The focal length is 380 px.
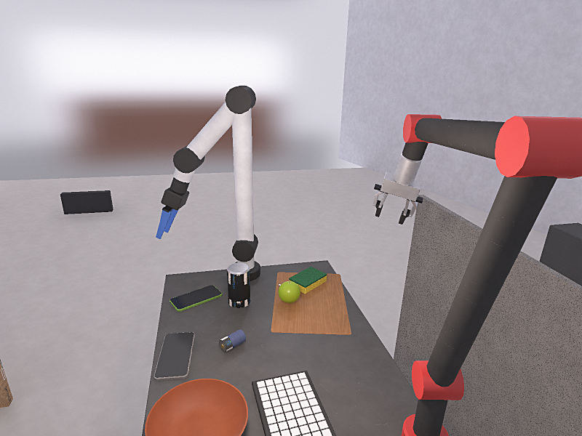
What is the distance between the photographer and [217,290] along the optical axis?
1206 mm

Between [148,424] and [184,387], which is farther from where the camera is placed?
[184,387]

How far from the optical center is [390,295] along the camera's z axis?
2594mm

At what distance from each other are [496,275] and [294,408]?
0.506 meters

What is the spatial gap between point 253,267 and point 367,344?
467 mm

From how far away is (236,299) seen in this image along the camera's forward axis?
111.5 cm

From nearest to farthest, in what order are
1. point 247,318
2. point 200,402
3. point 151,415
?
1. point 151,415
2. point 200,402
3. point 247,318

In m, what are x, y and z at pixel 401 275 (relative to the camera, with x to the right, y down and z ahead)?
(0.824, 0.430, 2.843)

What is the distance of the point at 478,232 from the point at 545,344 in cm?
33.6

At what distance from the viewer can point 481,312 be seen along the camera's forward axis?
0.529 m

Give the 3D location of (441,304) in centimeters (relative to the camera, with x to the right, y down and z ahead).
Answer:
(52.1, 30.1, 132.6)

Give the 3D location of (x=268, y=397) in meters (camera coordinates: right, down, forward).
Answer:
(-0.047, 0.382, 0.815)

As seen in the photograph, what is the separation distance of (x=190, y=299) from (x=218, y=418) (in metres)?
0.445

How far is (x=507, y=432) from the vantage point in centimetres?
105.7

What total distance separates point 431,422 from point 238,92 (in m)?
0.897

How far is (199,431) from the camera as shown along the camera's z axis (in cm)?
74.7

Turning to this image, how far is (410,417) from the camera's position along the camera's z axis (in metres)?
0.750

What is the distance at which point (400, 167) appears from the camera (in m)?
0.920

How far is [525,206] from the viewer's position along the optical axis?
0.422 metres

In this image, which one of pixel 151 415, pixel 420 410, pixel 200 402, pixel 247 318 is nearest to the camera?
pixel 420 410

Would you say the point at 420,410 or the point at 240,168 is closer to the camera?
the point at 420,410

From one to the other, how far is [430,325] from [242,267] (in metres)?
0.755
